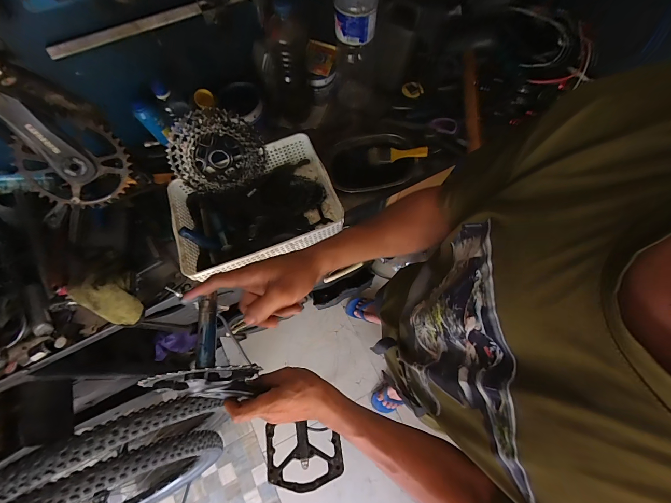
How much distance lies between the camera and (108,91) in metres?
0.632

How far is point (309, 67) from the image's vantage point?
2.337ft

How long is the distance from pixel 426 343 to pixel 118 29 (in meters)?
0.753

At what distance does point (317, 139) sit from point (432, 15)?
0.412 meters

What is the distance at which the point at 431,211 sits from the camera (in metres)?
0.414

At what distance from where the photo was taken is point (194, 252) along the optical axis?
0.606 meters

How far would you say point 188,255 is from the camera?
0.588 metres

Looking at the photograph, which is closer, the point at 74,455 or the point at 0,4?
the point at 0,4

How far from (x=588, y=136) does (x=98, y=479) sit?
1.116 meters

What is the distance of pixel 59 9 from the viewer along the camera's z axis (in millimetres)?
474

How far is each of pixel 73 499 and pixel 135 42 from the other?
1014 mm

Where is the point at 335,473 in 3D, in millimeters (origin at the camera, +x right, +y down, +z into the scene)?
(0, 327, 436)

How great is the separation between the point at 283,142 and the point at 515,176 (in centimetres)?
51.4

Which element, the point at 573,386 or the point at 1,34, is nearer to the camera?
the point at 573,386

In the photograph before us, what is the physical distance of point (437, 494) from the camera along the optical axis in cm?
34.7

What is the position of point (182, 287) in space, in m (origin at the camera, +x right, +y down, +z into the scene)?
(-0.335, 0.079, 0.649)

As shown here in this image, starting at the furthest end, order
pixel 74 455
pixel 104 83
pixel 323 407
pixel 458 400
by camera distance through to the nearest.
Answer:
pixel 74 455, pixel 104 83, pixel 323 407, pixel 458 400

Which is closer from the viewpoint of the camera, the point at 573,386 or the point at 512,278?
the point at 573,386

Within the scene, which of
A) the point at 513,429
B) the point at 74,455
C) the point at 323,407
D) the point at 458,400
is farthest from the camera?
the point at 74,455

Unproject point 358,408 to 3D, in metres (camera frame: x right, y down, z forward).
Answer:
(0.032, 0.223, 0.420)

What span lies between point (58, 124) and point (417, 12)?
2.474ft

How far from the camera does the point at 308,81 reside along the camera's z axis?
28.41 inches

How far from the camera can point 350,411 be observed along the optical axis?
1.356ft
